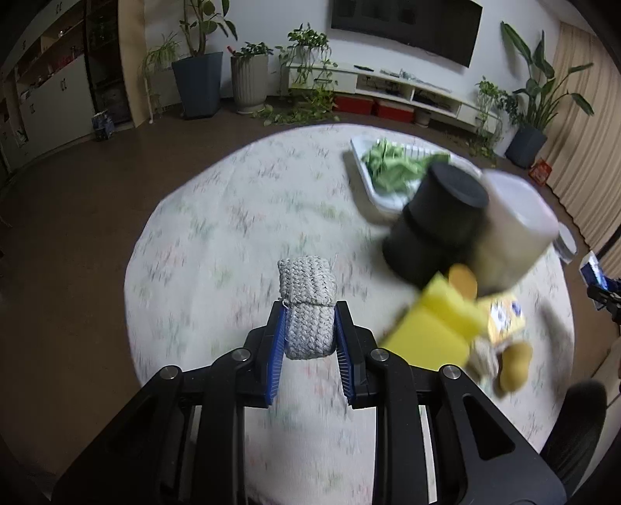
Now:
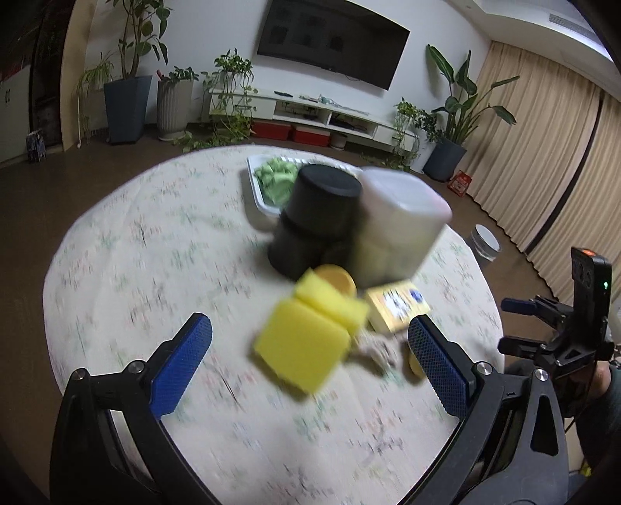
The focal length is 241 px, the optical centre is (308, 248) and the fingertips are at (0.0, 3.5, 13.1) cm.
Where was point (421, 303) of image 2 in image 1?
[519, 317]
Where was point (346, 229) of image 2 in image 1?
[468, 237]
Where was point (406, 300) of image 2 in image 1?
[508, 312]
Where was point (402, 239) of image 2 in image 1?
[517, 253]
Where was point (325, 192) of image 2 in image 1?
[454, 199]
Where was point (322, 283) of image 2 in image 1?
[451, 290]
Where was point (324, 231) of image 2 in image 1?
[448, 238]
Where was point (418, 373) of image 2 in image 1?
[505, 387]
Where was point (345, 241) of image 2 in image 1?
[465, 248]
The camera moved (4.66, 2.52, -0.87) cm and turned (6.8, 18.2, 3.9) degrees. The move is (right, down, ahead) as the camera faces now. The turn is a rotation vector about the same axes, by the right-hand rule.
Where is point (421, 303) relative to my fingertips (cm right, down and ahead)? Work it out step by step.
Match in image 1: (519, 317)
Lens distortion: too large to triangulate
Estimated depth ≈ 25.0 cm
Right of the camera ≈ 13.0 cm
Down from the camera ≈ 6.3 cm
Offset = (right, down, depth) − fingertips = (13.0, 6.3, 25.0) − (0.0, 3.5, 13.1) = (13.0, 2.8, 11.9) cm
If I closed now, would that point be between the fingertips? no
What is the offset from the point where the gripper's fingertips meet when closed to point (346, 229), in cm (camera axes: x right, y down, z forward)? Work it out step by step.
Match in image 1: (468, 237)
Lens distortion: too large to triangulate
Estimated depth ≈ 23.8 cm
Right of the camera = (x − centre x) × depth / focal length = (346 − 308) × 23.8 / 241 = 3.8 cm
Down from the camera = (y − centre y) × depth / focal length = (229 − 248) × 23.8 / 241 = -1.9 cm
Offset = (right, down, depth) − fingertips = (3.8, -1.9, 23.8) − (0.0, 3.5, 13.1) = (3.8, -5.4, 10.7) cm
If I closed now, would that point be between the fingertips? no
